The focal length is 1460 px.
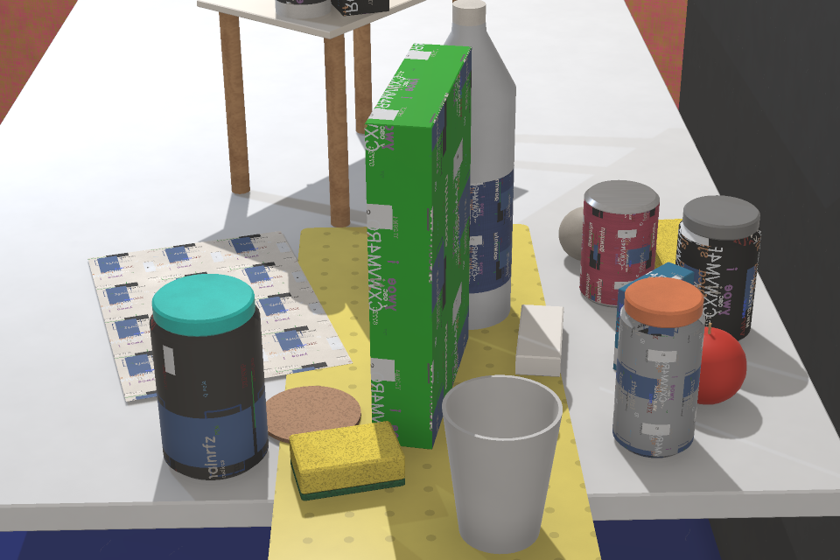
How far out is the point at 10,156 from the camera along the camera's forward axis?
1806mm

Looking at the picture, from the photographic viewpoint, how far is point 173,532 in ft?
8.652

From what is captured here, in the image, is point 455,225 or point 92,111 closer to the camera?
point 455,225

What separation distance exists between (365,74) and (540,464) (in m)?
0.861

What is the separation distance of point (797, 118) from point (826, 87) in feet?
0.459

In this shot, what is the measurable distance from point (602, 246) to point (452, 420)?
380 millimetres

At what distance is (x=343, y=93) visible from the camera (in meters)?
1.544

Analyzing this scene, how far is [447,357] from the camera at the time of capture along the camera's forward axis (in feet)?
4.174

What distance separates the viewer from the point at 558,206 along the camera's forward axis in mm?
1667

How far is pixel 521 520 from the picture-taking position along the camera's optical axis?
1.092 m

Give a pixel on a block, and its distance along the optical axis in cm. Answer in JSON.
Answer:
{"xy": [540, 340], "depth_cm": 135.0}

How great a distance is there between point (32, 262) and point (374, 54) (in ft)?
2.455

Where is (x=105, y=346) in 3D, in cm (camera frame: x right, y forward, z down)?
(-30.1, 139.3, 6.3)

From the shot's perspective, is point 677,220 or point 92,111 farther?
point 92,111

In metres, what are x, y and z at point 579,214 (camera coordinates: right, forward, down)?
(0.166, 1.518, -0.068)

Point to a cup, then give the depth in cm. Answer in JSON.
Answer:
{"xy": [500, 467], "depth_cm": 105.8}

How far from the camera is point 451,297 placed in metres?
1.263

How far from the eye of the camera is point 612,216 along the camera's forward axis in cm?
140.5
